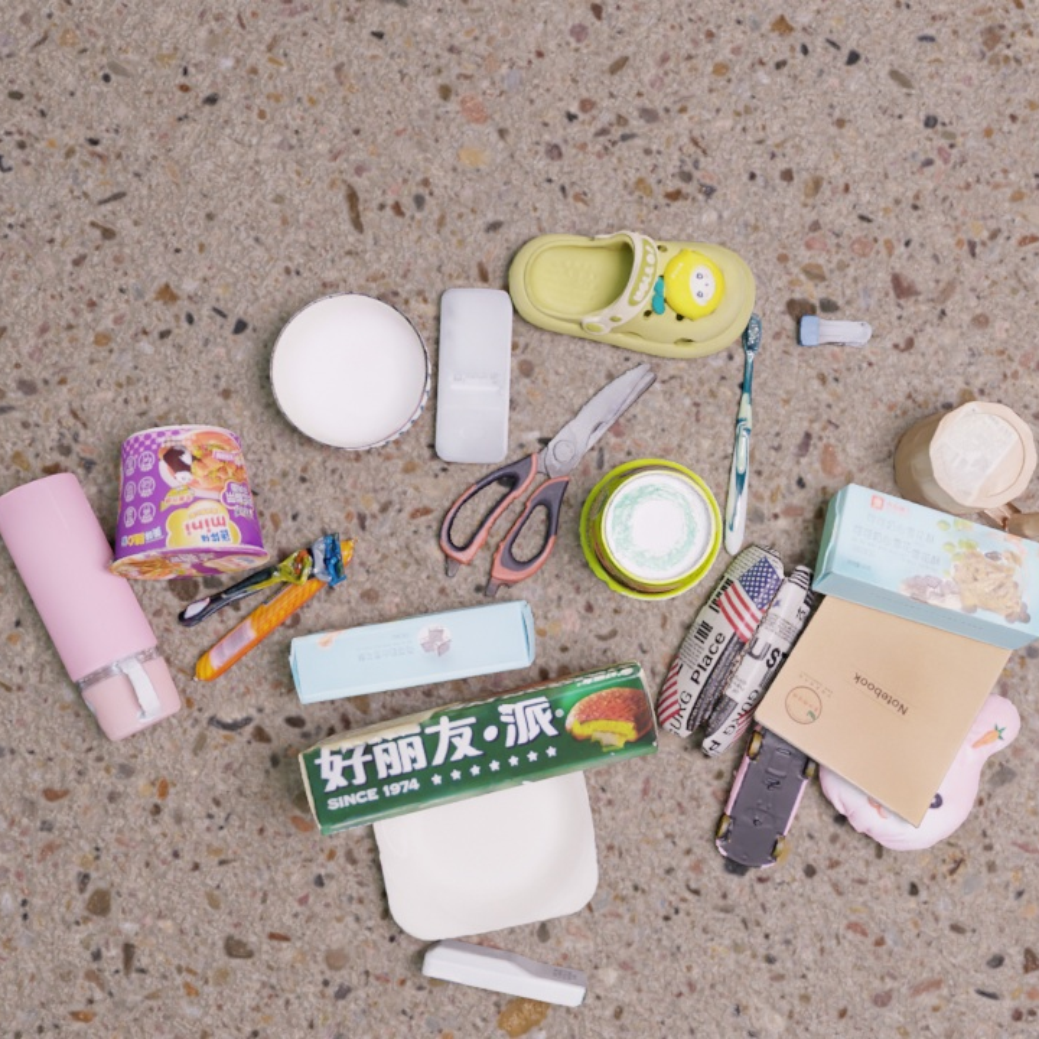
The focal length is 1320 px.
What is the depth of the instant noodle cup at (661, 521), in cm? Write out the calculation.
Edge pixels: (580, 529), (723, 529)
Real span ≈ 10.6 cm
Span in the image = 723 - 580 = 143 px
Distance = focal length × real span / span in the image = 1320 × 10.6 / 143 = 97.8 cm
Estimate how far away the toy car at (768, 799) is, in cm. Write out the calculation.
Edge pixels: (783, 739), (736, 873)
Real span ≈ 10.9 cm
Span in the image = √((783 - 736)² + (873 - 739)²) = 142 px
Distance = focal length × real span / span in the image = 1320 × 10.9 / 142 = 101.3 cm
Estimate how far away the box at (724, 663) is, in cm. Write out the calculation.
Edge pixels: (779, 558), (677, 737)
Real span ≈ 15.8 cm
Span in the image = √((779 - 677)² + (737 - 558)²) = 206 px
Distance = focal length × real span / span in the image = 1320 × 15.8 / 206 = 101.2 cm
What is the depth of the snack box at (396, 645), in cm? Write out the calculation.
Edge pixels: (291, 673), (535, 631)
Real span ≈ 18.6 cm
Span in the image = √((535 - 291)² + (673 - 631)²) = 248 px
Distance = focal length × real span / span in the image = 1320 × 18.6 / 248 = 99.0 cm
